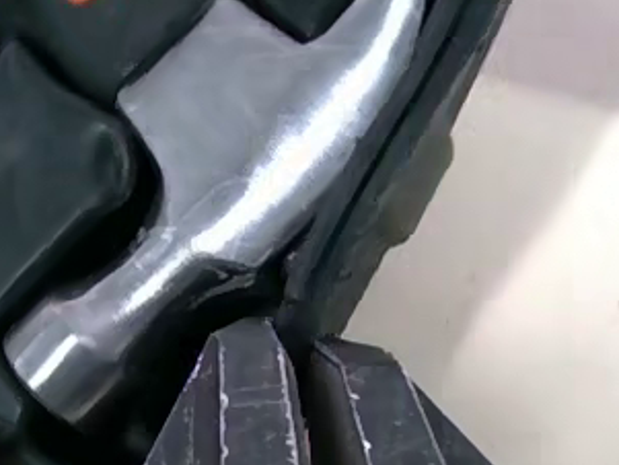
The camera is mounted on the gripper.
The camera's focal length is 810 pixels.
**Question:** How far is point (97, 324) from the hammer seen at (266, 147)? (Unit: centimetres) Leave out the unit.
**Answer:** 3.4

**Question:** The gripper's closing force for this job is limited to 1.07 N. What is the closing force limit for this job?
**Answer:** 1.07 N

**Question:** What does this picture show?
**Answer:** A close-up from a gripper camera shows a shiny metal tool head resting in a fitted black case, with two dark gripper fingers at the bottom edge and a pale surface to the right.

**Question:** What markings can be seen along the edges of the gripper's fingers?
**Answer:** Their edges have pale, uneven lines that look like worn or scuffed material.

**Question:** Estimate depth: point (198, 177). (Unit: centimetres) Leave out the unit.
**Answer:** 11.1

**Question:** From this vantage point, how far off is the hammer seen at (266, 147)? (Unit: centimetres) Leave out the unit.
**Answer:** 10.9

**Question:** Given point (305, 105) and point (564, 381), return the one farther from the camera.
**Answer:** point (564, 381)

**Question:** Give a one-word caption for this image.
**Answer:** Hammer

